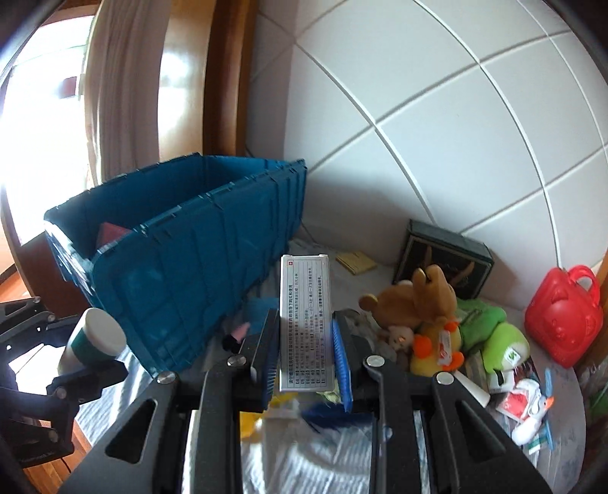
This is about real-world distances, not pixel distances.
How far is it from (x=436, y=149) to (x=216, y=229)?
0.618 metres

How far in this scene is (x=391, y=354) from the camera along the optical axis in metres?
0.378

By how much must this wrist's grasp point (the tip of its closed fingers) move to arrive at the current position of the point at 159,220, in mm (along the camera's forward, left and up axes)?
(97, 164, 79)

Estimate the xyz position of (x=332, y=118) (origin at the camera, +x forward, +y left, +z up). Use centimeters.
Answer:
(62.9, -8.9, 42.9)

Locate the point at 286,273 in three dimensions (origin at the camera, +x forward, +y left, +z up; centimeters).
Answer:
(12.4, 0.9, -0.9)

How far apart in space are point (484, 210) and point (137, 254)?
2.671 feet

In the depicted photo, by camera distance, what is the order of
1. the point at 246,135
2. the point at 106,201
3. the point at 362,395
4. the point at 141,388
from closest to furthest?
the point at 362,395, the point at 141,388, the point at 106,201, the point at 246,135

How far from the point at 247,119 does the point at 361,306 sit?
2.429 feet

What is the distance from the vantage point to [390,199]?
67.6cm

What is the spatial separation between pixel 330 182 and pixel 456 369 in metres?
0.640

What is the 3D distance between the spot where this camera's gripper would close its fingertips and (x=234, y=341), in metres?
0.309

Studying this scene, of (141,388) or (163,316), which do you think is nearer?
(163,316)

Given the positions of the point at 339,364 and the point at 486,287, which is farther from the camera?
the point at 486,287

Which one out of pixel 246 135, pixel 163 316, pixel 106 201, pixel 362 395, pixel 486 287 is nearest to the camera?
pixel 362 395

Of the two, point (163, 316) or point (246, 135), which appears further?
point (246, 135)

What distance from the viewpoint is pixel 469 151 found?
0.496 metres

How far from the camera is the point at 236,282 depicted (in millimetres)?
397

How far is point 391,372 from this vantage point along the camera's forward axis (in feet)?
0.231

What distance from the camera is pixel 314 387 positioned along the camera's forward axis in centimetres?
10.0

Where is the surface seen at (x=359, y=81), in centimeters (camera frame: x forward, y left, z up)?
(53.5, -16.6, 52.3)

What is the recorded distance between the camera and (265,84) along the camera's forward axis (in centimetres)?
64.4

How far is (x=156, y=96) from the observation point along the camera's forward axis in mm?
869

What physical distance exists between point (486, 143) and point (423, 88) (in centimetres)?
23.8

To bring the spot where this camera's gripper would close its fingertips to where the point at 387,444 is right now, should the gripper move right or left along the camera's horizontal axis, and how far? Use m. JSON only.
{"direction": "right", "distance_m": 0.020}

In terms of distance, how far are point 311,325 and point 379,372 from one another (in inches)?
1.85

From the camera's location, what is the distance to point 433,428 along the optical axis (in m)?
0.048

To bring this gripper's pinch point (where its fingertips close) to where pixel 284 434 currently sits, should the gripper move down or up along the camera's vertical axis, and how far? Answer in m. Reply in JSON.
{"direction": "down", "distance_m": 0.249}
